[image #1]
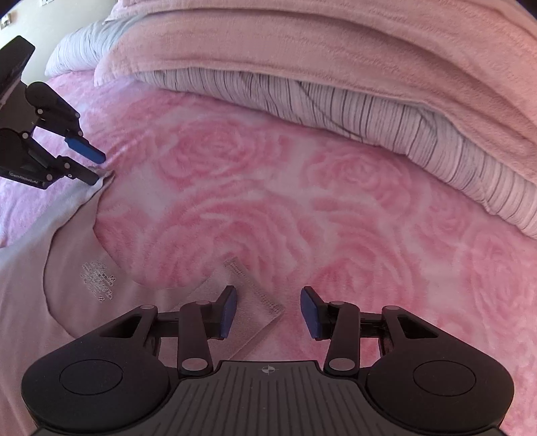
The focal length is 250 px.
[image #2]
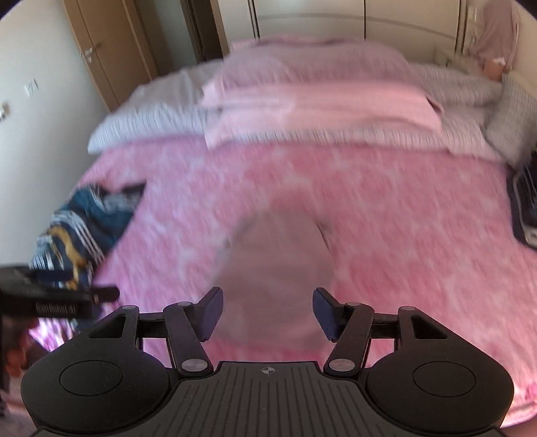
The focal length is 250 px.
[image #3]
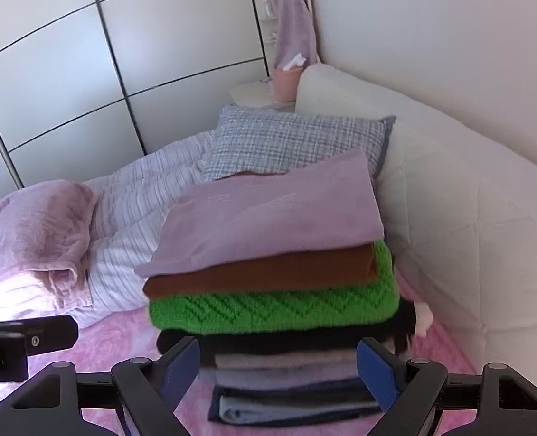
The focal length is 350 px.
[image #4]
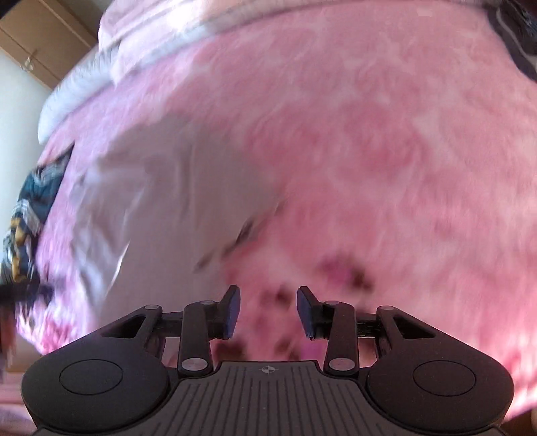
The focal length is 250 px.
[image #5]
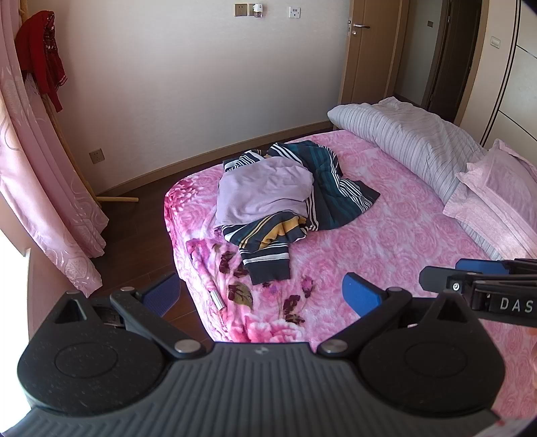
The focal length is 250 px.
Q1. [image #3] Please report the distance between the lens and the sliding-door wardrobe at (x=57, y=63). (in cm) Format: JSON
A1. {"answer_cm": 166.3}

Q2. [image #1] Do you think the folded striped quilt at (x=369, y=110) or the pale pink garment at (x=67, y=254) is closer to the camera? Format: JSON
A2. {"answer": "pale pink garment"}

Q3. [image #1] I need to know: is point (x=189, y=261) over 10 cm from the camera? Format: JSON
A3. {"answer": true}

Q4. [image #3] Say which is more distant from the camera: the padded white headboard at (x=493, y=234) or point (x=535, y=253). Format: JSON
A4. {"answer": "padded white headboard at (x=493, y=234)"}

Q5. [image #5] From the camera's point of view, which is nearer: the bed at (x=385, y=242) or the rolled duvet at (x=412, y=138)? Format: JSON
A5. {"answer": "bed"}

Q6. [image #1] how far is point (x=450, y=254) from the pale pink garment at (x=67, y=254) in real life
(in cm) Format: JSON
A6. {"answer_cm": 34.9}

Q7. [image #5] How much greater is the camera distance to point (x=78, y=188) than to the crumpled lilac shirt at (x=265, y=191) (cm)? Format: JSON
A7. {"answer_cm": 30.3}

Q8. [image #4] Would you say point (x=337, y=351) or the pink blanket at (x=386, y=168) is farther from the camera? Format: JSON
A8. {"answer": "pink blanket at (x=386, y=168)"}

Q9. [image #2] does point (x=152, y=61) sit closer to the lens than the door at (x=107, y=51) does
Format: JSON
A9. {"answer": false}

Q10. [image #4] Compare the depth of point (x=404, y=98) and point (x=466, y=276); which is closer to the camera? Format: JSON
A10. {"answer": "point (x=466, y=276)"}

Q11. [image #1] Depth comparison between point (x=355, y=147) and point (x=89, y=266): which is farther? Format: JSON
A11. {"answer": "point (x=355, y=147)"}

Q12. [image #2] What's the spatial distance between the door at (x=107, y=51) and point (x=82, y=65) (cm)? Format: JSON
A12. {"answer_cm": 29.6}

